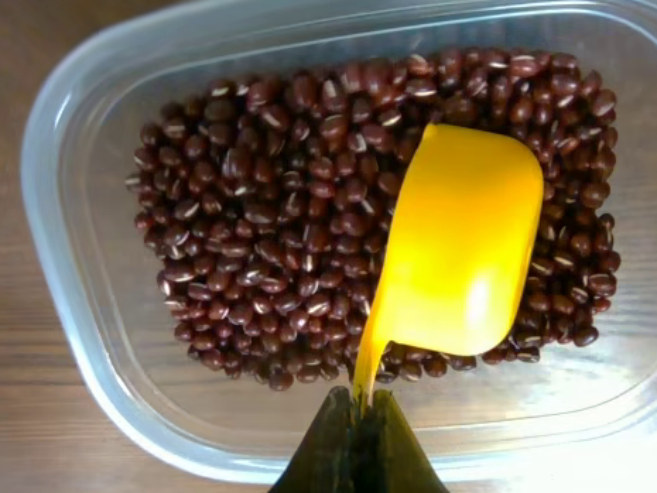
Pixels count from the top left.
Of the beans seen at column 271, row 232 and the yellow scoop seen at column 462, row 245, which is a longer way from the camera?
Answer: beans
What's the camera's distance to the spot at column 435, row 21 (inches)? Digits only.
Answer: 5.6
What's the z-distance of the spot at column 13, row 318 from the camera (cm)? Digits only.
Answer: 22.0
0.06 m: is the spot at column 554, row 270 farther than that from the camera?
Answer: Yes.
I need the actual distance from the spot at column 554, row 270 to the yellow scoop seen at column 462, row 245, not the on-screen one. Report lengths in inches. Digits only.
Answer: 1.6
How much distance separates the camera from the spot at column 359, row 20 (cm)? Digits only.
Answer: 14.4
